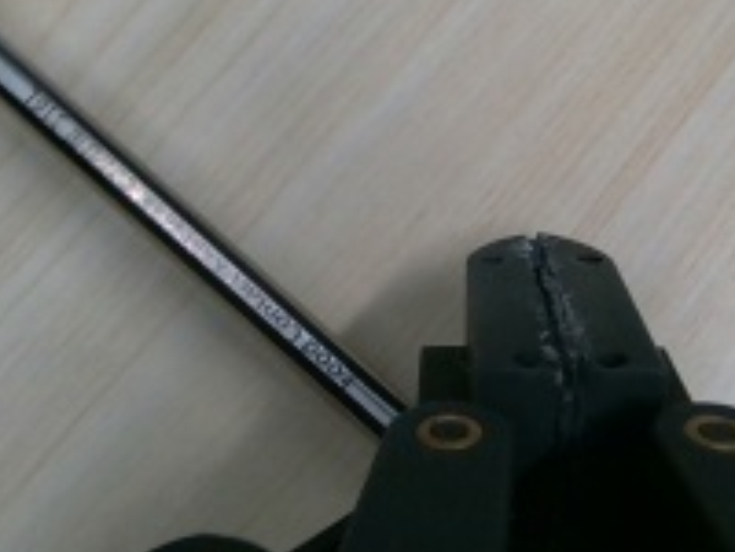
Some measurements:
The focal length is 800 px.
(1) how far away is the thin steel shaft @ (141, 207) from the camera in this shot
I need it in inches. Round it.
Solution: That's 4 inches.
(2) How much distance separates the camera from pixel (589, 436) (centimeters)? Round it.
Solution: I'd estimate 8 centimeters.
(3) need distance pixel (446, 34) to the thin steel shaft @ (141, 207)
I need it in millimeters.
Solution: My estimate is 53 millimeters.
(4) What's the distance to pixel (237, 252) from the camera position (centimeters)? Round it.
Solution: 11 centimeters from the camera.
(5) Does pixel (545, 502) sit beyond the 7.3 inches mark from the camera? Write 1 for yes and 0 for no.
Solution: 0
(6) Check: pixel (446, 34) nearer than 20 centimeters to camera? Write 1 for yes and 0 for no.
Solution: 1
